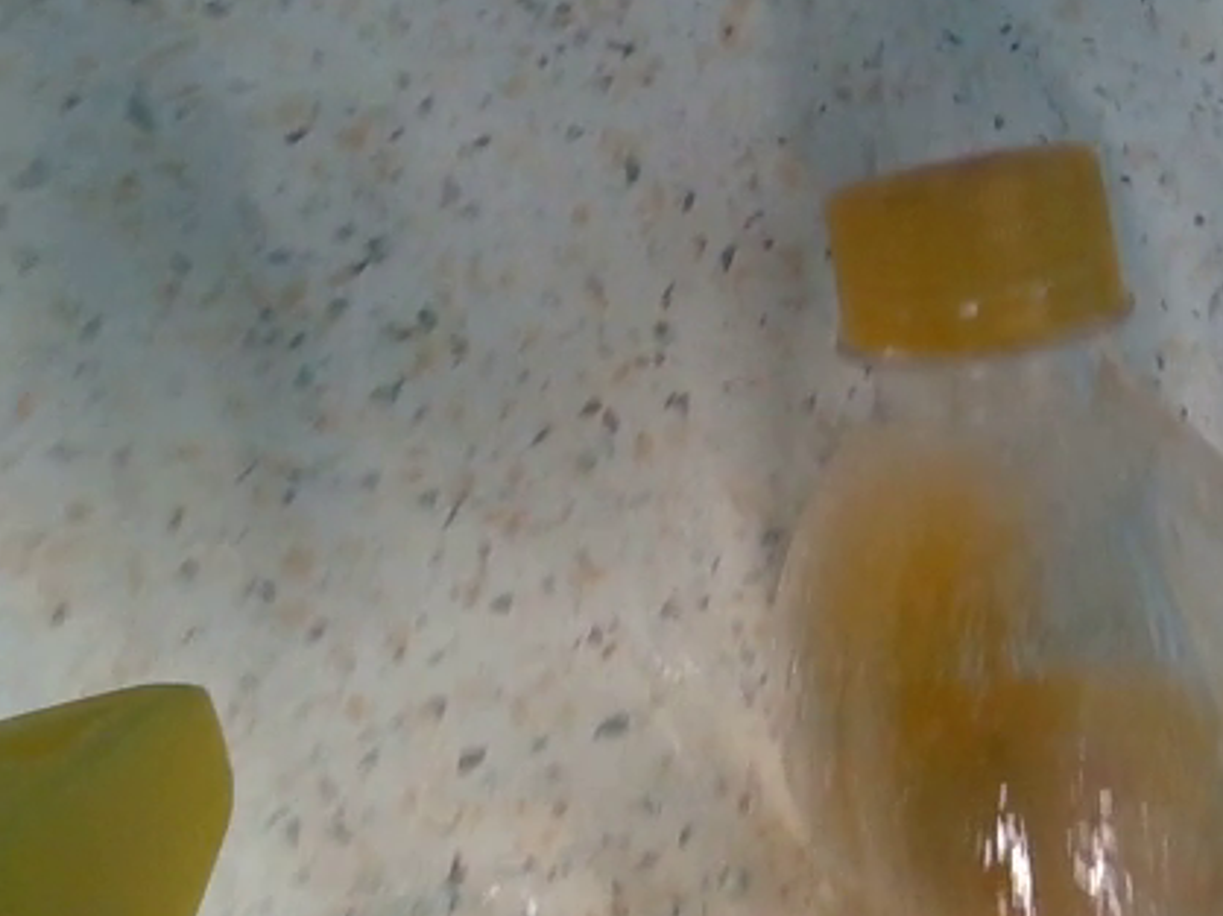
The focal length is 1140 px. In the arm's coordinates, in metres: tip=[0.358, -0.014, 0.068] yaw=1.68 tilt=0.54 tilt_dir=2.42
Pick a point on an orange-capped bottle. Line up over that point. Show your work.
Orange-capped bottle: pixel (1043, 627)
Going straight down, the gripper lands at: (556, 553)
Gap right in the image ≈ 0.037 m
Gap up in the image ≈ 0.003 m
Image right, in the arm's axes = (cos(yaw), sin(yaw)) = (cos(1.68), sin(1.68)) = (-0.109, 0.994)
Image up, in the arm's axes = (-sin(yaw), cos(yaw)) = (-0.994, -0.109)
Move = gap right × image right + gap up × image up = 0.037 × (-0.109, 0.994) + 0.003 × (-0.994, -0.109) = (-0.007, 0.036) m
New position = tip + move = (0.358, -0.014) + (-0.007, 0.036) = (0.351, 0.022) m
Distance to move = √((-0.007)² + 0.036²) = 0.037 m
Already lined up (within 0.02 m)? 0.037 ≥ 0.02, so no
